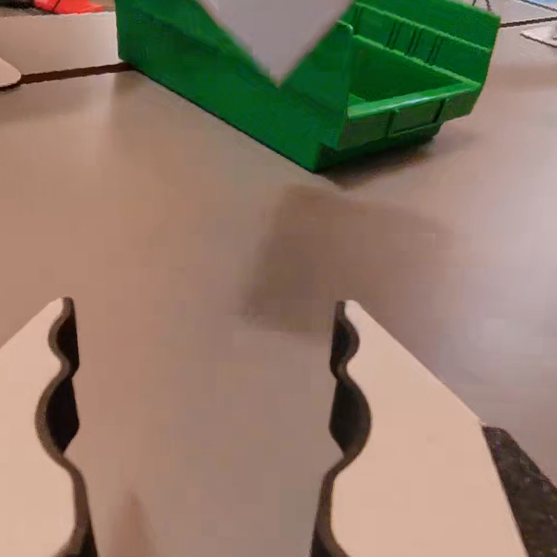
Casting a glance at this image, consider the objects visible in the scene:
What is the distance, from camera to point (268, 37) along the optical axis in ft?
0.722

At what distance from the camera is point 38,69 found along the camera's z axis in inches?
19.69

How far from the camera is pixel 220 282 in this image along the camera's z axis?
301 mm

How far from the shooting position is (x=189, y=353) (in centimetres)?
24.8

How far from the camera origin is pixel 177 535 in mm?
173

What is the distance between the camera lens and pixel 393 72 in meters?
0.591

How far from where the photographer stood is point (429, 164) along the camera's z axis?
520 mm

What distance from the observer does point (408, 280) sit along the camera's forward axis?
35.0 centimetres

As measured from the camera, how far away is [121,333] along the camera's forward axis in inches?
9.76
